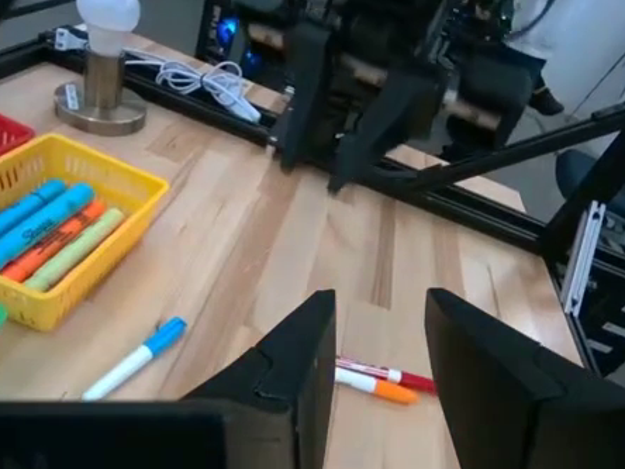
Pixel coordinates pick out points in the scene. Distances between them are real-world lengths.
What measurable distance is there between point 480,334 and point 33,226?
357mm

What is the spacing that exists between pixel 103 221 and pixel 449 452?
1.106 ft

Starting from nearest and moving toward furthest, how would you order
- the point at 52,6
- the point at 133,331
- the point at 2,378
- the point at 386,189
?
the point at 2,378 → the point at 133,331 → the point at 386,189 → the point at 52,6

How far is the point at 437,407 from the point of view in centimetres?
37.7

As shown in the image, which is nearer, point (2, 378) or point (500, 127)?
point (500, 127)

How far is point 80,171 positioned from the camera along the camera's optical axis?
0.41 metres

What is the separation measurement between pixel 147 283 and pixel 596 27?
468.3 cm

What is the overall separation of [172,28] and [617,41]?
372.1 centimetres

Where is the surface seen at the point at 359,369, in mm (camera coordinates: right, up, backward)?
(39, -111, -372)

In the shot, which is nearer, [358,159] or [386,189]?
[358,159]

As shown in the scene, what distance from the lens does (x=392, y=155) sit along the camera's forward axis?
711mm

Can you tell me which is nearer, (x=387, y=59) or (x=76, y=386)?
(x=387, y=59)

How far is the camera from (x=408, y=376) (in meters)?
0.38

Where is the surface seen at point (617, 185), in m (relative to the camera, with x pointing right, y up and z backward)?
(0.389, 0.063, -0.552)

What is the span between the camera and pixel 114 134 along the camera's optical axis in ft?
1.72

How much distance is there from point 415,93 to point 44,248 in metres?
0.29

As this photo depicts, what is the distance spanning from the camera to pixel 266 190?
1.769ft

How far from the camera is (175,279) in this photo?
0.40 m

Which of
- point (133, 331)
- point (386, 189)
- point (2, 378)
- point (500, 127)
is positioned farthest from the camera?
point (386, 189)

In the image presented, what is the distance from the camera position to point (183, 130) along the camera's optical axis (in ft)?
1.90

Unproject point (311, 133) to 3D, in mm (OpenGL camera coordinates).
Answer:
(0, 62, -279)

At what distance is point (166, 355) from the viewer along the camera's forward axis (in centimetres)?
34.0

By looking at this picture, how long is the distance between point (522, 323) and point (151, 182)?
16.40 inches
